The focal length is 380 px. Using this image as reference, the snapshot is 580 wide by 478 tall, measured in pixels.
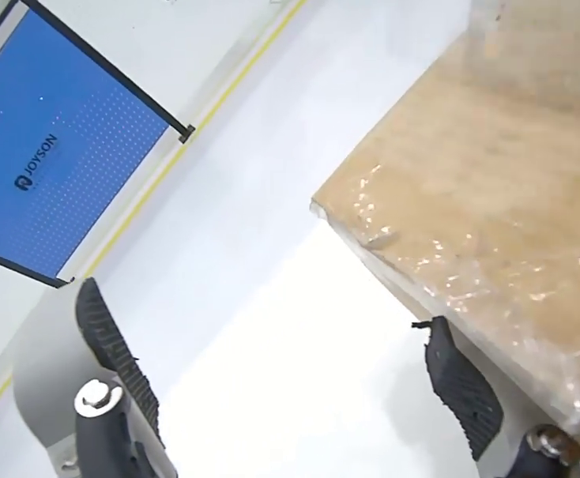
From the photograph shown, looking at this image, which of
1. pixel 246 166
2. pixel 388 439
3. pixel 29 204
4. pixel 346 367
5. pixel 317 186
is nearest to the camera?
pixel 388 439

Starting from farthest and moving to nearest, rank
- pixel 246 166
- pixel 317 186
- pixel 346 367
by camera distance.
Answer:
pixel 246 166
pixel 317 186
pixel 346 367

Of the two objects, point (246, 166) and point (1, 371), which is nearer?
point (246, 166)

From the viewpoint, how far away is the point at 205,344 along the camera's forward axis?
4.873 ft

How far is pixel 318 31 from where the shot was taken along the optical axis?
2.30m

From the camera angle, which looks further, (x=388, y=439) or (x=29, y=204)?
(x=29, y=204)

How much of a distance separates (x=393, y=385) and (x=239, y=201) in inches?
47.60

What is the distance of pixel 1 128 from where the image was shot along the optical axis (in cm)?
226.7

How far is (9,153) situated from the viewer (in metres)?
2.33

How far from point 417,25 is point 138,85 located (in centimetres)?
170.4

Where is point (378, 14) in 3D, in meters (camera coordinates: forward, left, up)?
(1.988, -0.437, 1.108)

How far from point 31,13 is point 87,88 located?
0.43 m

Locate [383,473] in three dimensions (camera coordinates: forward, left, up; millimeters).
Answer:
(839, -227, -567)

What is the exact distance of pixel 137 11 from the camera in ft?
7.80

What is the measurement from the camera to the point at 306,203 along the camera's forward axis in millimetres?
1551

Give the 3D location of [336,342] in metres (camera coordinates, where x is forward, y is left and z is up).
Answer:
(1.124, -0.141, -0.314)

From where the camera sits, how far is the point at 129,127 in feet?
8.52

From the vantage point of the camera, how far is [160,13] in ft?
7.99

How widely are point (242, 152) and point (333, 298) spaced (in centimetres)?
116.4

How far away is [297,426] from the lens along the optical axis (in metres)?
1.04

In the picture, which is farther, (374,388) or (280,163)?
(280,163)

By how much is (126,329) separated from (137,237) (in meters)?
0.71

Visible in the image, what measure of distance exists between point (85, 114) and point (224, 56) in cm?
96.7
